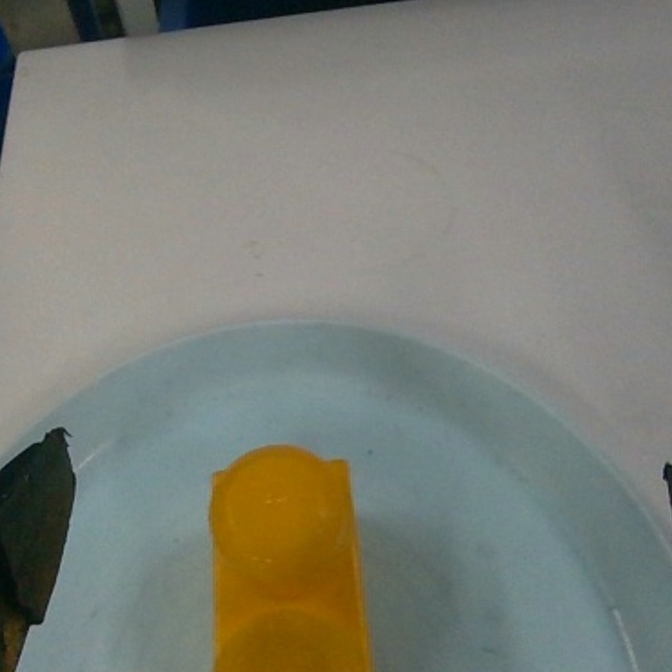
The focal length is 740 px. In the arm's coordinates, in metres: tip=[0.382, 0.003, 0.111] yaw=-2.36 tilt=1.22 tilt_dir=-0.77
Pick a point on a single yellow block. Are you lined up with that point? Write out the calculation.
Single yellow block: at (286, 589)
Where the gripper would land if it went straight down: (373, 595)
Offset right in the image ≈ -0.016 m
Offset up in the image ≈ -0.001 m
Image right, in the arm's axes = (cos(yaw), sin(yaw)) = (cos(-2.36), sin(-2.36)) = (-0.710, -0.704)
Image up, in the arm's axes = (-sin(yaw), cos(yaw)) = (0.704, -0.710)
Move = offset right × image right + offset up × image up = -0.016 × (-0.710, -0.704) + (-0.001) × (0.704, -0.710) = (0.011, 0.012) m
Goal = tip + move = (0.382, 0.003) + (0.011, 0.012) = (0.393, 0.015) m
Length of the move = √(0.011² + 0.012²) = 0.016 m
Lined up (within 0.02 m)? 0.016 < 0.02, so yes
